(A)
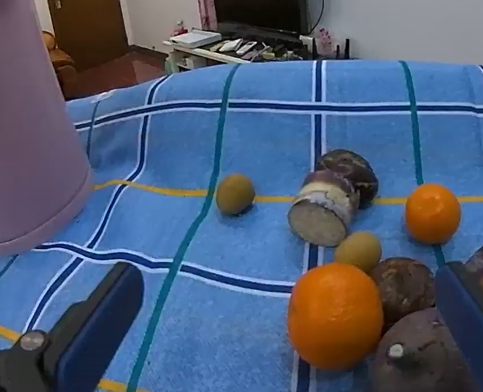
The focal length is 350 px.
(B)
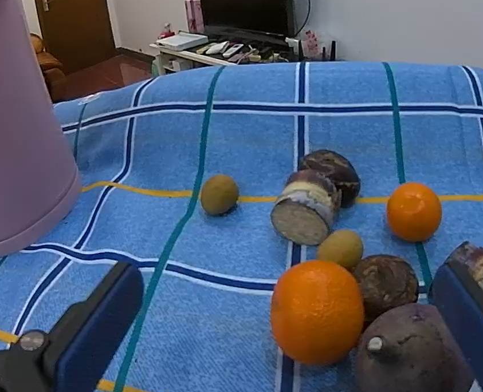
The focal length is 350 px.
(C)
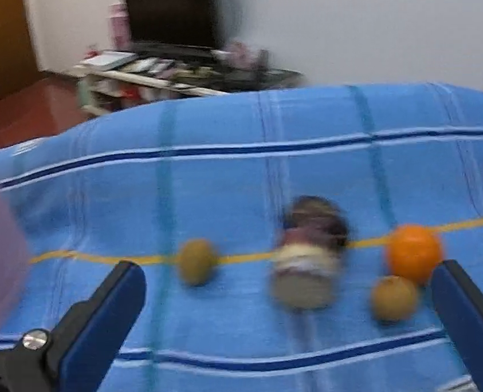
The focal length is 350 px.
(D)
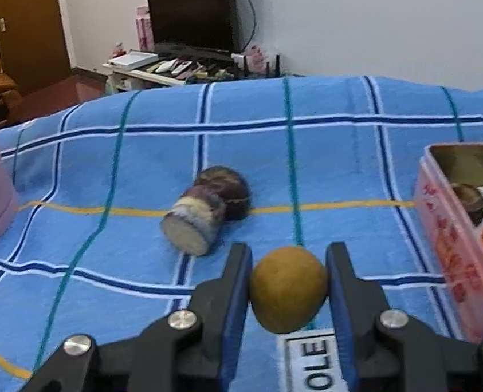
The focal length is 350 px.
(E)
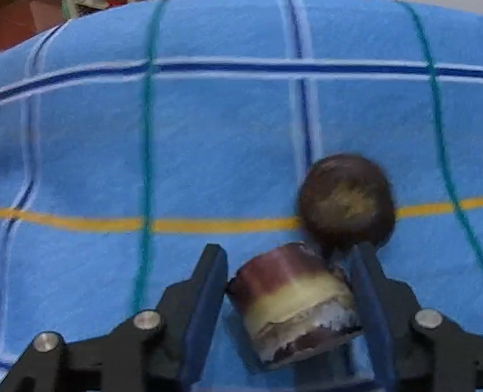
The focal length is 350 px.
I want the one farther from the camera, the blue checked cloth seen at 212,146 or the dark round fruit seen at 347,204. blue checked cloth
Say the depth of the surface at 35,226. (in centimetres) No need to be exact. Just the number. 16
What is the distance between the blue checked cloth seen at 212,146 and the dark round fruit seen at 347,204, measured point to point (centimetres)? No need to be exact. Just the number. 7
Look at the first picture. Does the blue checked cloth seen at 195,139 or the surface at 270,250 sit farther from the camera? blue checked cloth seen at 195,139
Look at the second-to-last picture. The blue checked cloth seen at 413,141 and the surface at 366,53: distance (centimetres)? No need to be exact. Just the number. 120
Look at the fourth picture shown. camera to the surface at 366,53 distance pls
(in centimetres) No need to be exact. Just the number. 128
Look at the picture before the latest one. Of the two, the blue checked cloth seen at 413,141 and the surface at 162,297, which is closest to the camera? surface at 162,297
